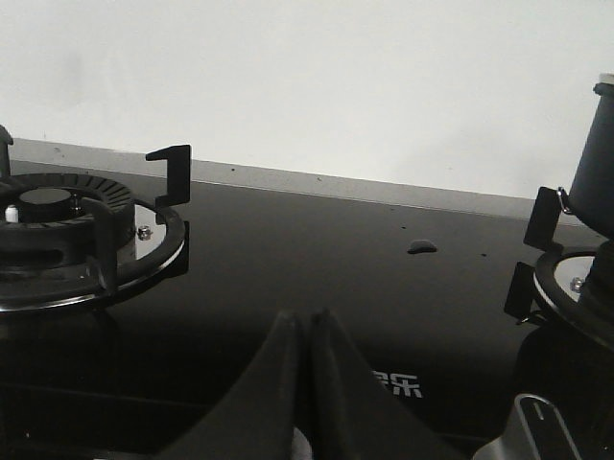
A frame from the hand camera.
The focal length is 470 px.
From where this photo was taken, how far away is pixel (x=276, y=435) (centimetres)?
6.5 centimetres

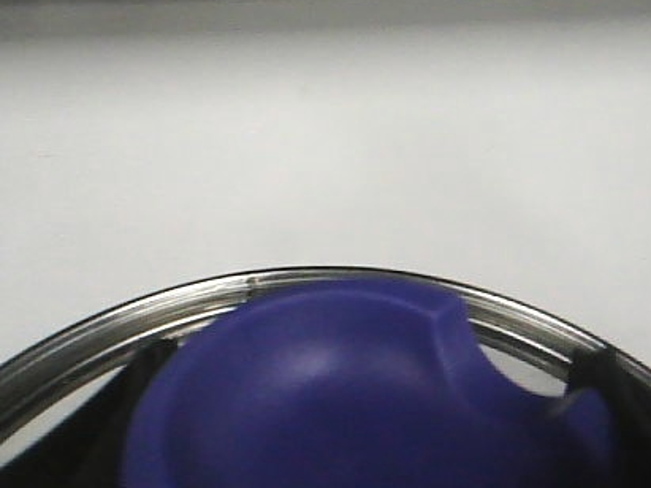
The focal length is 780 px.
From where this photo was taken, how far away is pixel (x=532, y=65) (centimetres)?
39.9 centimetres

